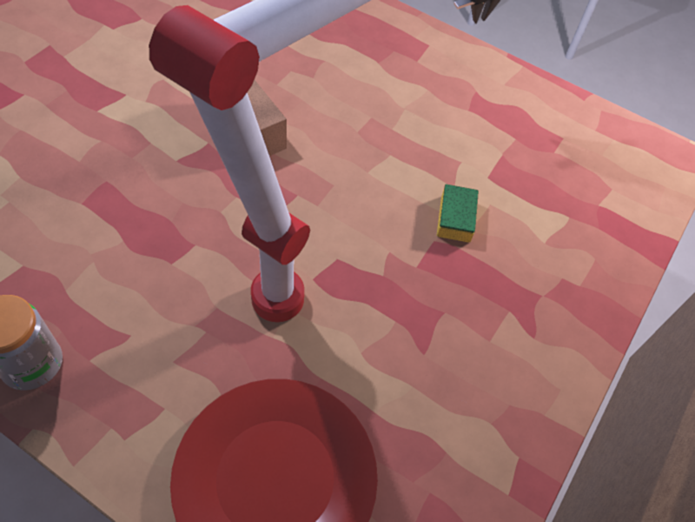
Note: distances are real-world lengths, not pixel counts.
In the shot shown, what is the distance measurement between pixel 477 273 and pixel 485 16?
405 mm

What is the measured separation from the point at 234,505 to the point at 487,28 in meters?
2.156

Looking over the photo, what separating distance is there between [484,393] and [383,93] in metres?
0.604

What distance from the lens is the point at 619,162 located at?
1228 millimetres

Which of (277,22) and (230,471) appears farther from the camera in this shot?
(230,471)

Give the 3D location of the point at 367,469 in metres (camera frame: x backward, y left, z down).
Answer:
(-0.881, -0.026, 0.269)

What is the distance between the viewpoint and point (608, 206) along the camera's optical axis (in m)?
1.170

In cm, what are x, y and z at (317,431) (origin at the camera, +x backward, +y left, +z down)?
(-91.4, 4.0, 22.8)

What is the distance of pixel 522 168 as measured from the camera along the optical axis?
1203mm

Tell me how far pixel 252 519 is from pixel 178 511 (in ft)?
0.298

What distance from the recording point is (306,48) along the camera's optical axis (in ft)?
4.367

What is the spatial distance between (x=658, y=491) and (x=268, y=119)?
0.832 m

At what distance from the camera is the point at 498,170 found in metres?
1.197

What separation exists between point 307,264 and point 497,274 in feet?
0.983

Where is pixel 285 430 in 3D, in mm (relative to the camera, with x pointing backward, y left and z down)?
(-913, 83, 226)

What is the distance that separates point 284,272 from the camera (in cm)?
92.1

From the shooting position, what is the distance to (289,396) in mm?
930

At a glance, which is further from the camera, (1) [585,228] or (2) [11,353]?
(1) [585,228]

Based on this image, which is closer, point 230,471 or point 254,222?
point 254,222

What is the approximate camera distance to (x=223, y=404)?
35.99 inches

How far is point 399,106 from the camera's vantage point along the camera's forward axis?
126.3 centimetres

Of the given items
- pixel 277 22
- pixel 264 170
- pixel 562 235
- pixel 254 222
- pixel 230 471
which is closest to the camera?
pixel 277 22

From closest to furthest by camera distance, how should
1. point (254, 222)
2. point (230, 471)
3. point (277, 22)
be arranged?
1. point (277, 22)
2. point (254, 222)
3. point (230, 471)
